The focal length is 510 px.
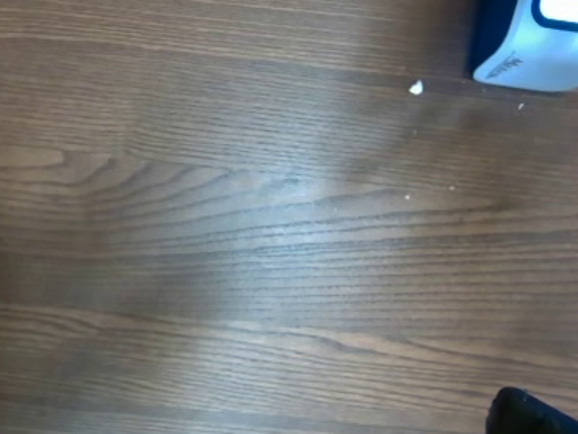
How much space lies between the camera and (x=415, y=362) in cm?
43.1

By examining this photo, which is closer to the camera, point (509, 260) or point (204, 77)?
point (204, 77)

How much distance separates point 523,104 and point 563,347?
0.670 feet

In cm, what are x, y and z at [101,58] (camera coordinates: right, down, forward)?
(-15.0, -12.6, 39.1)

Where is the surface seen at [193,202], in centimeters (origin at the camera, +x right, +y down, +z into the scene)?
(-7.7, -1.1, 40.1)

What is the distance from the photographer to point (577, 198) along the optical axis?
46.1 centimetres

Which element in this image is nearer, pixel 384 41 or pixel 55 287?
pixel 55 287

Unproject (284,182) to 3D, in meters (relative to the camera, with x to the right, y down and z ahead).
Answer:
(-0.006, -0.027, 0.415)

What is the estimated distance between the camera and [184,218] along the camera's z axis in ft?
1.31

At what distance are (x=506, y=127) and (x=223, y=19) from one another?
24.9cm

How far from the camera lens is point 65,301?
379 mm

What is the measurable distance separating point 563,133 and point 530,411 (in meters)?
0.43

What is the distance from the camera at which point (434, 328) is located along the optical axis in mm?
434

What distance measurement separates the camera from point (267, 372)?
1.336ft

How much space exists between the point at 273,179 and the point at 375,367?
0.570 ft

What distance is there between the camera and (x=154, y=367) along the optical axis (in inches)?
15.37

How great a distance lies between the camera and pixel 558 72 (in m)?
0.42

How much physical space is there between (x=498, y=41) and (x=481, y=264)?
0.17 metres

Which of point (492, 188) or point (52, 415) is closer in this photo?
point (52, 415)

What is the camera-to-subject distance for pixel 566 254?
1.501 feet

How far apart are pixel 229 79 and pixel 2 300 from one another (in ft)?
0.83
